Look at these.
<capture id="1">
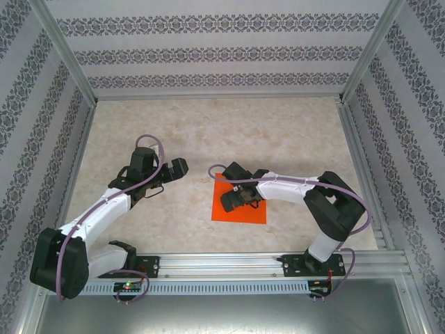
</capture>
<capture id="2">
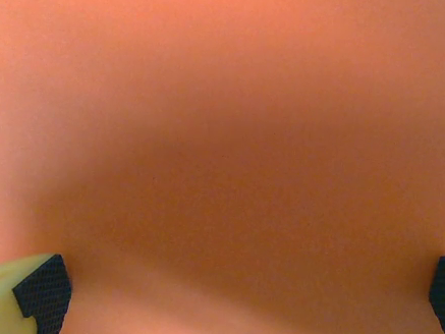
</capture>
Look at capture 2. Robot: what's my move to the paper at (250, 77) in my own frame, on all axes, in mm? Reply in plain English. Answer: 1 mm left, 44 mm up and 12 mm forward in the gripper frame.
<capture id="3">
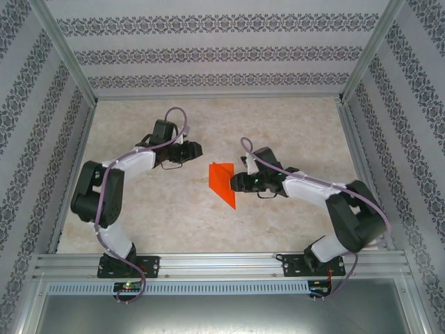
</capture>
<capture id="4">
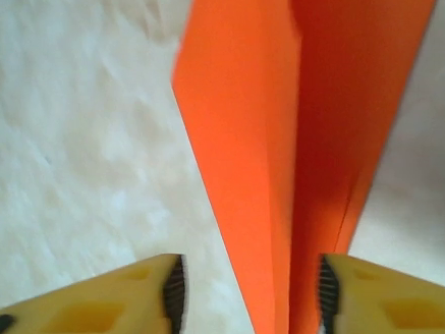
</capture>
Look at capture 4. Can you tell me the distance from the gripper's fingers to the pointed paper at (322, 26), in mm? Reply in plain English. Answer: My estimate: 84 mm.
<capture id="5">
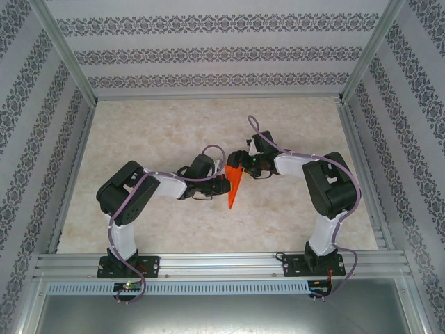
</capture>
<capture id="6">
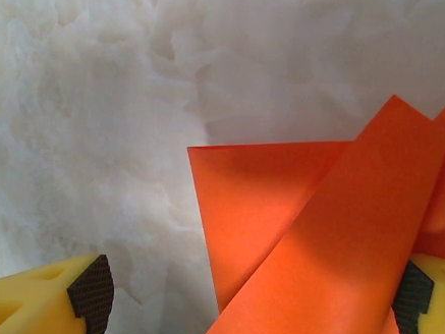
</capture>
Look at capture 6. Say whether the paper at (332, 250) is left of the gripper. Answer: No.
